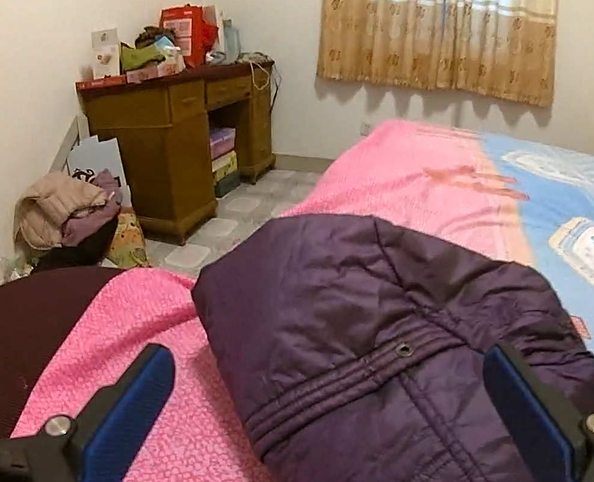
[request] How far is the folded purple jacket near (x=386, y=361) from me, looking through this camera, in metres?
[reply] In camera coordinates, the folded purple jacket near (x=386, y=361) has a depth of 0.18 meters.
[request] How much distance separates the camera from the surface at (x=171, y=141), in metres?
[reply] In camera coordinates, the surface at (x=171, y=141) has a depth of 1.42 meters.
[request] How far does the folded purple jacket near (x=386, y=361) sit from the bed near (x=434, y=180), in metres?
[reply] The straight-line distance between the bed near (x=434, y=180) and the folded purple jacket near (x=386, y=361) is 0.59 meters.
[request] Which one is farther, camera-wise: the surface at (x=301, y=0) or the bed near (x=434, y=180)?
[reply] In terms of distance to the camera, between the surface at (x=301, y=0) and the bed near (x=434, y=180) the larger belongs to the surface at (x=301, y=0).
